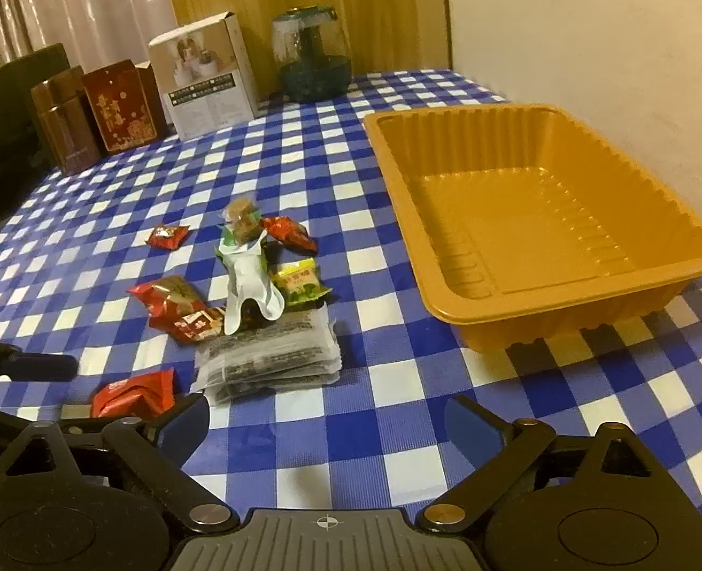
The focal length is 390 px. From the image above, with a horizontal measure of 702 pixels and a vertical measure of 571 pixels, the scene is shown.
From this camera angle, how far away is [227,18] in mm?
513

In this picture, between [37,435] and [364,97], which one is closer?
[37,435]

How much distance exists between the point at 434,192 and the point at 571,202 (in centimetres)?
13.4

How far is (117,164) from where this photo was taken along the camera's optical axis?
586 mm

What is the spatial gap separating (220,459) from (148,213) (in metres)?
0.338

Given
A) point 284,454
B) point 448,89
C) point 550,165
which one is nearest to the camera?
point 284,454

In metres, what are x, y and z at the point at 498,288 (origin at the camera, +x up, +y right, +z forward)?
(-0.002, 0.103, 0.266)

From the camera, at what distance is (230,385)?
0.711 ft

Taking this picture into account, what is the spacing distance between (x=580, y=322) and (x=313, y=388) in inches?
6.53

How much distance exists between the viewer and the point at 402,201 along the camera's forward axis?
240 mm

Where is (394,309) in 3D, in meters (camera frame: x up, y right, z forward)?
(-0.015, 0.029, 0.264)

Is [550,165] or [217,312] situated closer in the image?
[217,312]

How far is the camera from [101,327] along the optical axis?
289 mm

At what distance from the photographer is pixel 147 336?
27.6cm

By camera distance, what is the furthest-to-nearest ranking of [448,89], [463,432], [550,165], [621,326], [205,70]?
[448,89] > [205,70] > [550,165] > [621,326] > [463,432]

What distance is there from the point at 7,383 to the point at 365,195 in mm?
382

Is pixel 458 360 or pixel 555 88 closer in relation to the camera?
pixel 458 360

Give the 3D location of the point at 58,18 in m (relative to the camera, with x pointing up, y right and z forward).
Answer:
(1.115, -1.159, 1.018)

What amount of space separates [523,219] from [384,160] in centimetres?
13.5

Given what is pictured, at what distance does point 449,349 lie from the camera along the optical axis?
0.764 ft

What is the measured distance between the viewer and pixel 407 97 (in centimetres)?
59.5

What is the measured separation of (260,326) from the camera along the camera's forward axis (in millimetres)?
242

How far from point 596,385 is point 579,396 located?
15 mm
